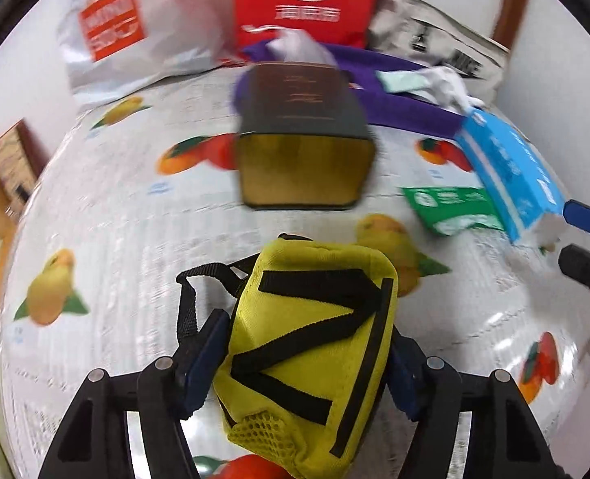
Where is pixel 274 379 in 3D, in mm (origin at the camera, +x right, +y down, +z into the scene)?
(-8, 55, 87)

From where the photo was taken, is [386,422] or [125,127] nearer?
[386,422]

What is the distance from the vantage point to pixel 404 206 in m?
0.180

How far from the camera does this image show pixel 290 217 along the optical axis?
6.51 inches

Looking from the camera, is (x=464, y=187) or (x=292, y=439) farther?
(x=464, y=187)

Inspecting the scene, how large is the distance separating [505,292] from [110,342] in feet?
0.916

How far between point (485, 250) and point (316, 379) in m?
0.176

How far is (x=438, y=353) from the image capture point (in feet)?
0.393

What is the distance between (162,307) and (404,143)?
255 millimetres

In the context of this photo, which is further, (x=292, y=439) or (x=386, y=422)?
(x=386, y=422)

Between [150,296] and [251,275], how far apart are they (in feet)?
0.220

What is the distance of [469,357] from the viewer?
0.385 ft

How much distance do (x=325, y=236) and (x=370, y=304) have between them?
7.2cm

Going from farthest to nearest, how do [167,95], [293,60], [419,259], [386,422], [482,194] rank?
[167,95] → [293,60] → [482,194] → [419,259] → [386,422]

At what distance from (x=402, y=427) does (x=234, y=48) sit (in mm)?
497

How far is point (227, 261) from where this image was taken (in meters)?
0.144

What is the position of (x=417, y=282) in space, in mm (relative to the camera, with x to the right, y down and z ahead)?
(78, 27, 145)

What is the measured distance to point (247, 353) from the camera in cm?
9.4

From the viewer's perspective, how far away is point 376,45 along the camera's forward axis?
0.358 metres

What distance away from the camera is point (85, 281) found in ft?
0.409

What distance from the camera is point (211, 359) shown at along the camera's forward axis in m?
0.085

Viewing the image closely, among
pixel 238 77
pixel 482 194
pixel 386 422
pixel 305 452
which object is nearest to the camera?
pixel 305 452

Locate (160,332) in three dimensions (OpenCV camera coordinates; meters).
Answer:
(-0.074, 0.050, 0.116)
